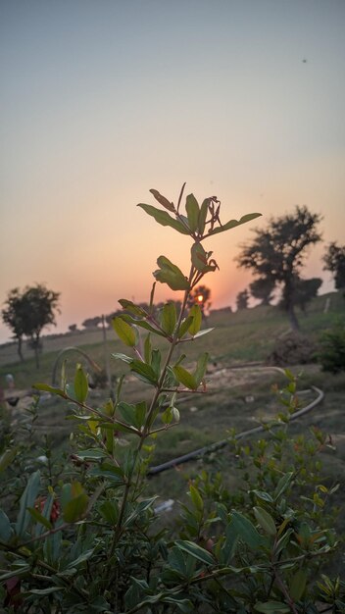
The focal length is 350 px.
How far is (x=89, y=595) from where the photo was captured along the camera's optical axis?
78 centimetres

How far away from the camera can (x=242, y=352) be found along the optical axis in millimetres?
21125

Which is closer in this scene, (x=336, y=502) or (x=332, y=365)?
(x=336, y=502)

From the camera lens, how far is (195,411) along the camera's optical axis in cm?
755

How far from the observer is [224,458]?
4.23 m

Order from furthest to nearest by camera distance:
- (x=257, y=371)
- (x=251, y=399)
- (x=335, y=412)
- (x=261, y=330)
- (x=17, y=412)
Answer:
(x=261, y=330)
(x=257, y=371)
(x=17, y=412)
(x=251, y=399)
(x=335, y=412)

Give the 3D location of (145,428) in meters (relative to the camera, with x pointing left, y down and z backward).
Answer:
(0.06, 0.29, -0.83)

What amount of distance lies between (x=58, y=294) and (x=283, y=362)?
1136 inches

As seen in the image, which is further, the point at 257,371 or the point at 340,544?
the point at 257,371

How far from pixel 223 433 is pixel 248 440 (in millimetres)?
824

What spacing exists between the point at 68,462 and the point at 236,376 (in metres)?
9.88

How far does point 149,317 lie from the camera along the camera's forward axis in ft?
2.82

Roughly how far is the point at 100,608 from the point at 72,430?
6.13m

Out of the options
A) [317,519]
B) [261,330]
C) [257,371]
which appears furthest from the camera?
[261,330]

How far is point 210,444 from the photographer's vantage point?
15.7 feet

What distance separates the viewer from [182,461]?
4.36m

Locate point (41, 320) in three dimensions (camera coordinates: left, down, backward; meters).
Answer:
(13.40, 1.35, -35.97)

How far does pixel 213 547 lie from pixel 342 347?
8.51 m

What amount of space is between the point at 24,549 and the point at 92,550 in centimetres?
14

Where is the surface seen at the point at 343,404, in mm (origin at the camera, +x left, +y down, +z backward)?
(-3052, 1740, -6270)

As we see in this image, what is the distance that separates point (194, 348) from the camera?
88.7 ft

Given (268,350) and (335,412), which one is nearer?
(335,412)

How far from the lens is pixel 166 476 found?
4.07m
